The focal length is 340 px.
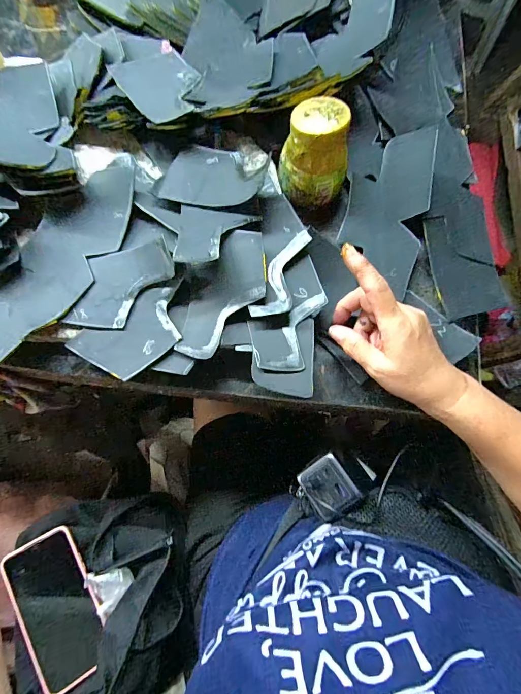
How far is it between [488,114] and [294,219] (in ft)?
4.478

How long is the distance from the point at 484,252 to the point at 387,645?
375 mm

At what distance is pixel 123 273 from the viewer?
343 mm

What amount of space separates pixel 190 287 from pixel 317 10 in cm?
41.4

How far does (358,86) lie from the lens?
420mm

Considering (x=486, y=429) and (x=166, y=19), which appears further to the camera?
(x=166, y=19)

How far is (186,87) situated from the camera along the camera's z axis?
0.381 meters

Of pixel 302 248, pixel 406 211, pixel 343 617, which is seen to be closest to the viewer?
pixel 343 617

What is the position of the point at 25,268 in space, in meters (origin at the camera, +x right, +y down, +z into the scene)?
(-0.238, -0.079, 0.346)

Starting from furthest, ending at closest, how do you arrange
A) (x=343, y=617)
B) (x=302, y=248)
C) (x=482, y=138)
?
(x=482, y=138) > (x=302, y=248) > (x=343, y=617)

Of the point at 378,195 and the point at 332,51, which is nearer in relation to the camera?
the point at 378,195

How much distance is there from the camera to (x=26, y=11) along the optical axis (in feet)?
1.589

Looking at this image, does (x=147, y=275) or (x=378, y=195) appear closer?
(x=147, y=275)

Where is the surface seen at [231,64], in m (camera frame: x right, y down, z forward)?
(-0.037, -0.368, 0.445)

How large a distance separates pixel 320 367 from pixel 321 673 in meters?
0.228

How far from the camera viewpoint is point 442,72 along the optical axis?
1.452 feet

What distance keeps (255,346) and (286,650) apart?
21.7cm

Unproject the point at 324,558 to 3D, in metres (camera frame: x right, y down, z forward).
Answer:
(0.055, 0.180, 0.291)

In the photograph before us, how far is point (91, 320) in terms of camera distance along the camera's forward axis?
13.15 inches

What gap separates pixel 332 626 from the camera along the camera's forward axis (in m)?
0.229

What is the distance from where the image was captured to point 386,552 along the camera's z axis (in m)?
0.292

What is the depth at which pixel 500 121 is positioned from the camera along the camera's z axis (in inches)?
46.08

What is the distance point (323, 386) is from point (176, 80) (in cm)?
37.6
